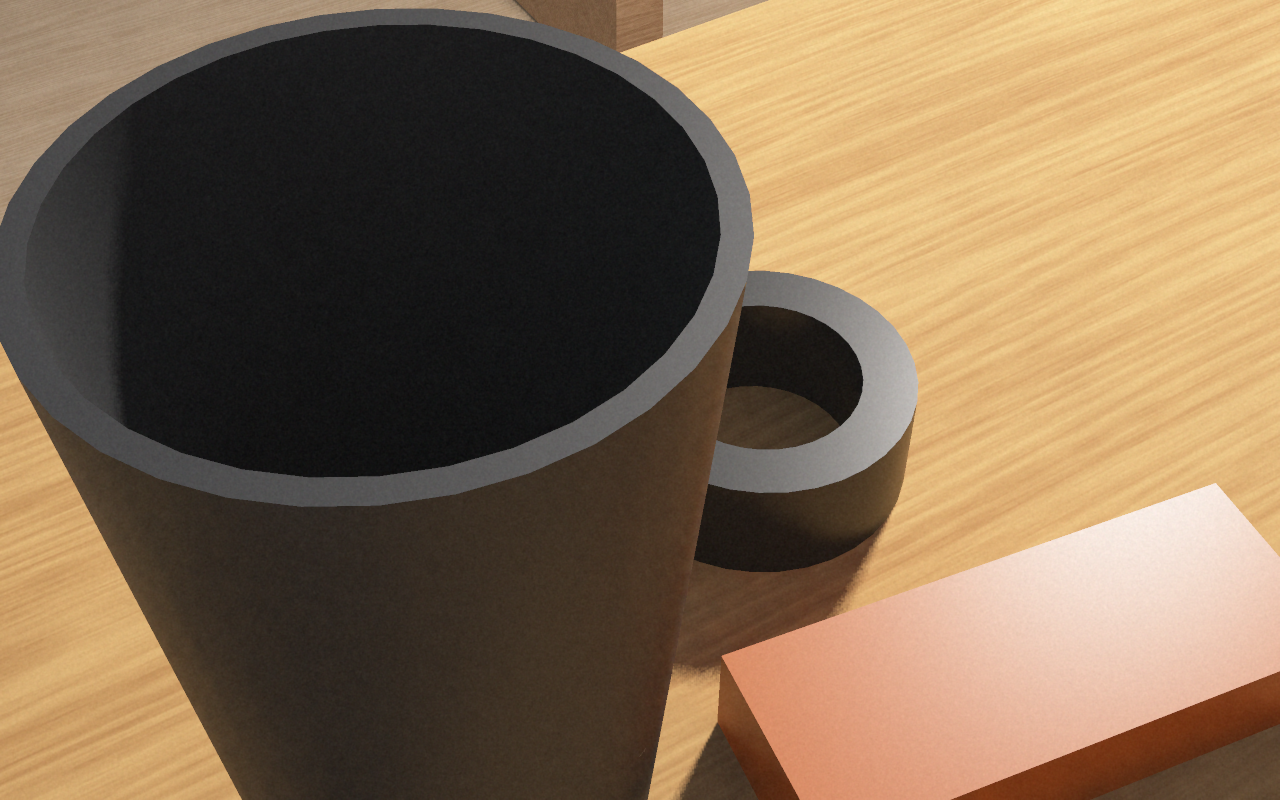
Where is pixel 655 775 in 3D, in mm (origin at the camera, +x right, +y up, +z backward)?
(2, -53, -240)

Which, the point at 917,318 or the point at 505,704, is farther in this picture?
the point at 917,318

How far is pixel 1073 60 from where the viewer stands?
360mm

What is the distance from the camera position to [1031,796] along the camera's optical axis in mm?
229

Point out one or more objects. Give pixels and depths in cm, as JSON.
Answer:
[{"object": "cup", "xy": [382, 335], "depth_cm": 20.1}]

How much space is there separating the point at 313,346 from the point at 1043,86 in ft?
0.677

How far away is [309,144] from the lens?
0.182 meters

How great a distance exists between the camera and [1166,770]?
241 mm

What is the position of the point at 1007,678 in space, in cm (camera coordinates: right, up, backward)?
(5.0, -3.8, -23.2)

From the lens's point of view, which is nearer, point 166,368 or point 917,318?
point 166,368

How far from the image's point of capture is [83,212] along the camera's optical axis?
0.163m

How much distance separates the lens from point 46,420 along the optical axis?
14.1 cm

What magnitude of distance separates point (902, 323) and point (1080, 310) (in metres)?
0.033

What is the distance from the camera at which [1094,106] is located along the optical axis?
349 mm

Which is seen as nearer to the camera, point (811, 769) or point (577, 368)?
point (577, 368)

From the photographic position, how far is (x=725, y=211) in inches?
6.11

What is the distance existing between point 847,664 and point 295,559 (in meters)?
0.114
